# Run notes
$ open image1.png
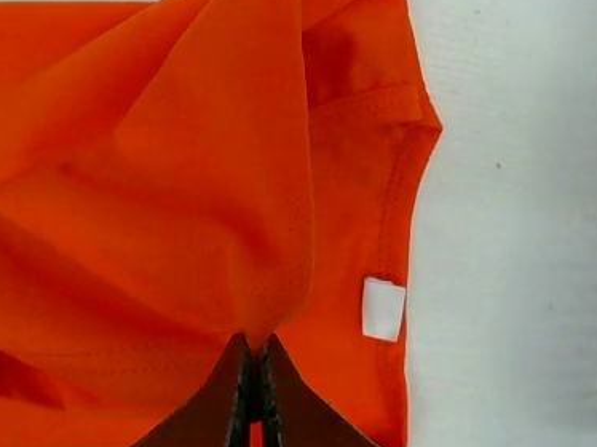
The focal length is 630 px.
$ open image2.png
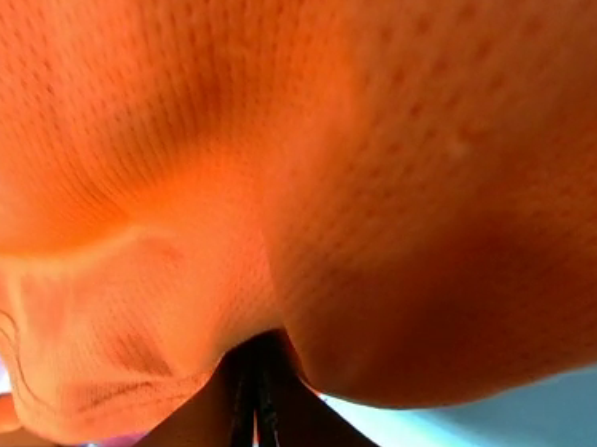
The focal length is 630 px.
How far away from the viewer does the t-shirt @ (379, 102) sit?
Around 3.3 in
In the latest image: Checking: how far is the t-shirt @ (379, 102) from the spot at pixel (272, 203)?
Around 1.1 in
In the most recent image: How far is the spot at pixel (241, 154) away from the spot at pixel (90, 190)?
Around 1.4 in
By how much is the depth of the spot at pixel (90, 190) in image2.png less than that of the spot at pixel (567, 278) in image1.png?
6.5 in
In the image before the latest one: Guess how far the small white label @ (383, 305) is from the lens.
Around 10.6 in
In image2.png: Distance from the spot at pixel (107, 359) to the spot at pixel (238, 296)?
Around 2.1 in
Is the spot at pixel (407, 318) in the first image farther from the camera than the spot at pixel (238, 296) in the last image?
Yes
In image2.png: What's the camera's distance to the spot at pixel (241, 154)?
Around 4.2 in
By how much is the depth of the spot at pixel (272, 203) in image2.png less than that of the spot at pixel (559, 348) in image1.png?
7.5 in
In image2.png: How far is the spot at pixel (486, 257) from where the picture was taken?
Around 4.2 in
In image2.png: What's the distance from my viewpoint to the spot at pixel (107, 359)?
Around 6.1 in
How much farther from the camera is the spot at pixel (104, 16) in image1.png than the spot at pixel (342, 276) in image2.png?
5.3 in
